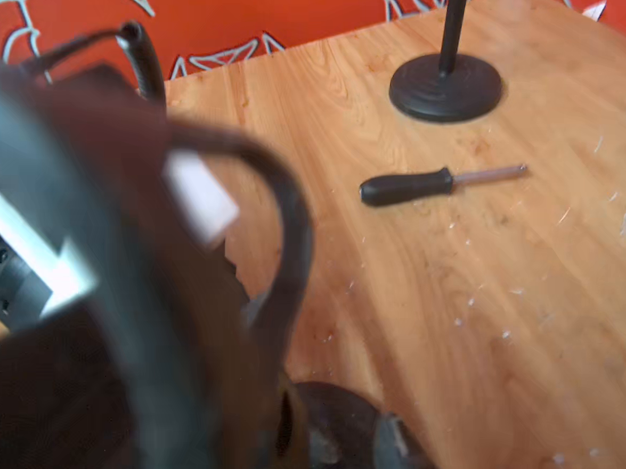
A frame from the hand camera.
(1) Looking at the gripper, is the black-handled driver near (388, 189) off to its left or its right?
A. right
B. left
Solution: A. right
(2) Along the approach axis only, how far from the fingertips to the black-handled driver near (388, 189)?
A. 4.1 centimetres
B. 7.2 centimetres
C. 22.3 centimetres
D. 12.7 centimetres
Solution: C. 22.3 centimetres
